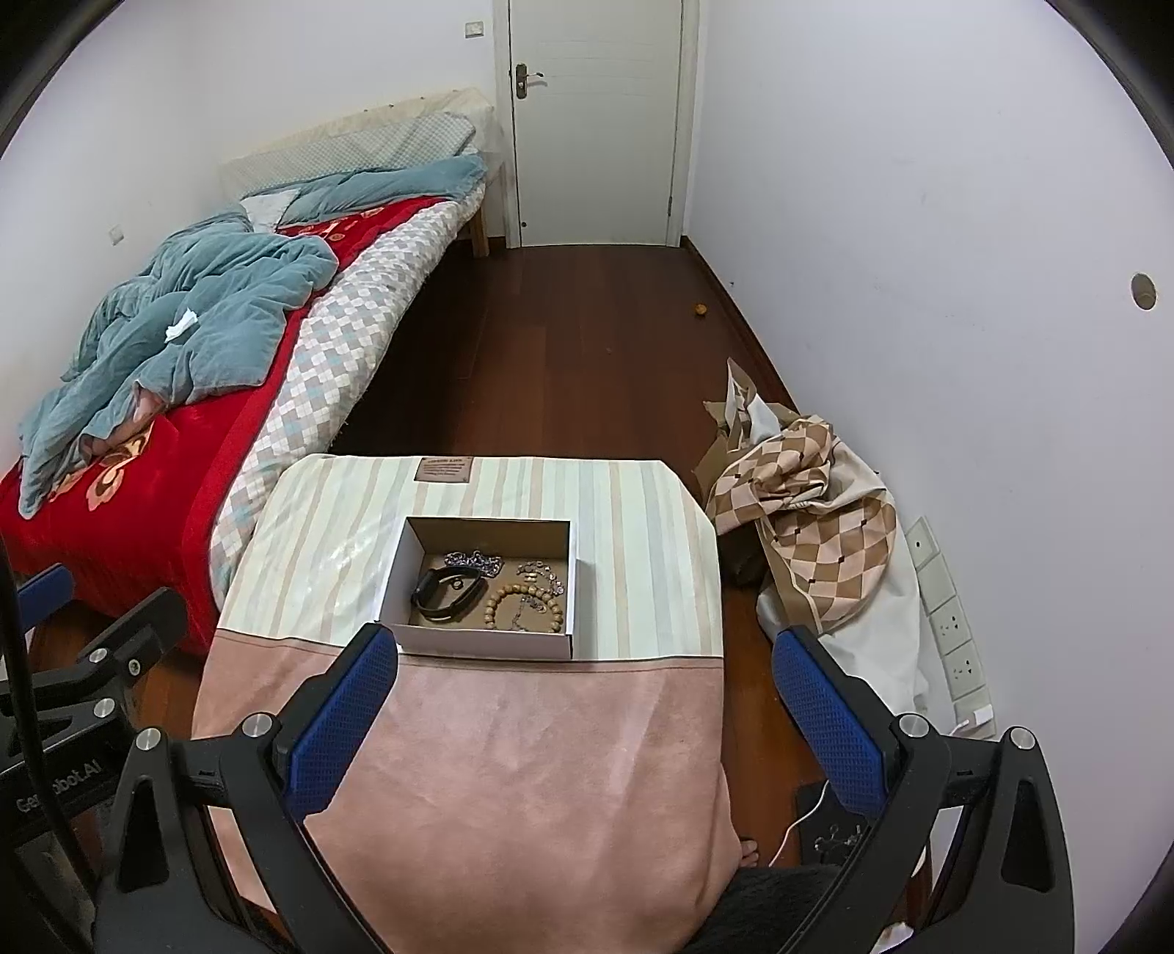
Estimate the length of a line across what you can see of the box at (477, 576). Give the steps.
Actual size ≈ 14.0 cm
Edge pixels: (475, 658), (480, 518)
Apparent size = √((480 − 475)² + (658 − 518)²) = 140 px
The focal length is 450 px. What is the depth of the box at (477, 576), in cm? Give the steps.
Depth = focal length × actual size ÷ apparent size = 450 × 14.0 ÷ 140 = 45.0 cm
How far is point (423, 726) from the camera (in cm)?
37.8
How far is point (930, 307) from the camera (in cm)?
60.4
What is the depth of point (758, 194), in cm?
121.9
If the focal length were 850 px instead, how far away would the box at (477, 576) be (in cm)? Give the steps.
Depth = focal length × actual size ÷ apparent size = 850 × 14.0 ÷ 140 = 85.0 cm
